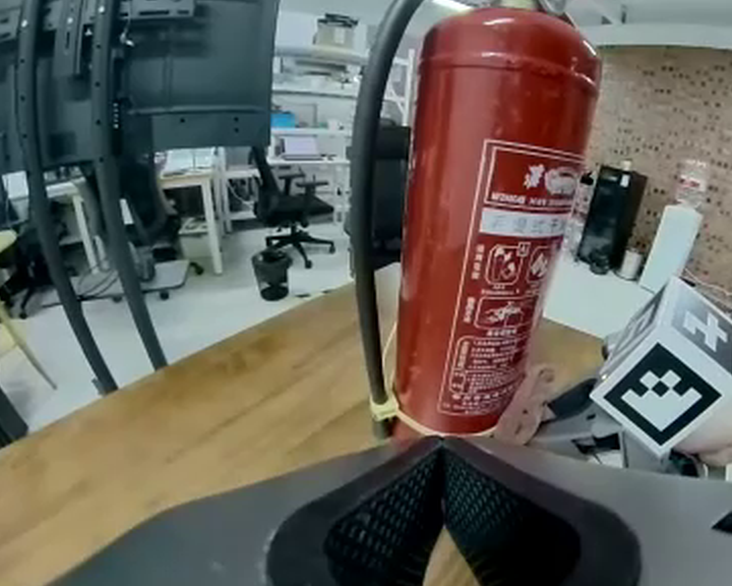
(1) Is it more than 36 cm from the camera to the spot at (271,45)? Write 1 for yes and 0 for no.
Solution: 1
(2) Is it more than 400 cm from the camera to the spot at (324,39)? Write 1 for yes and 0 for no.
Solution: 0
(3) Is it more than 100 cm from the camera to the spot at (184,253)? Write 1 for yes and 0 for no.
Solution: 1
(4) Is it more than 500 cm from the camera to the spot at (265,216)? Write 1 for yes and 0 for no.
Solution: 0
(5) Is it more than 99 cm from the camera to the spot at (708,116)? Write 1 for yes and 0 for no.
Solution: 1
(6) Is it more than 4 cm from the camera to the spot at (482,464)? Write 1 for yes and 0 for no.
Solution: 1
